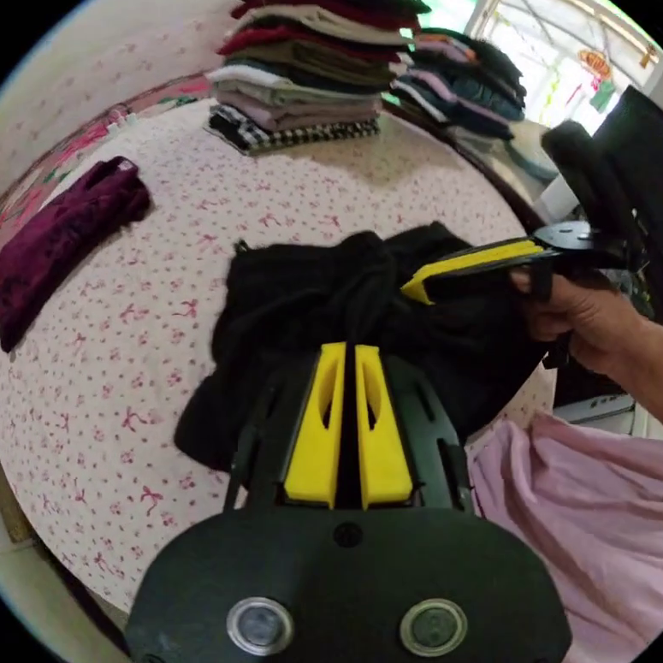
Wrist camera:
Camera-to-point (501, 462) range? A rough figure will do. Depth: 10 inches.
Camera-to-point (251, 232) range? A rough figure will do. Depth: 14 inches.
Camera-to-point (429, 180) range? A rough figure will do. Depth: 21 inches.
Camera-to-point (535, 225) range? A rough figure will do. Depth: 21 inches.
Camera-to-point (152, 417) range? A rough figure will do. Depth: 9 inches.
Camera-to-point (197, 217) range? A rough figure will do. Depth: 15 inches.
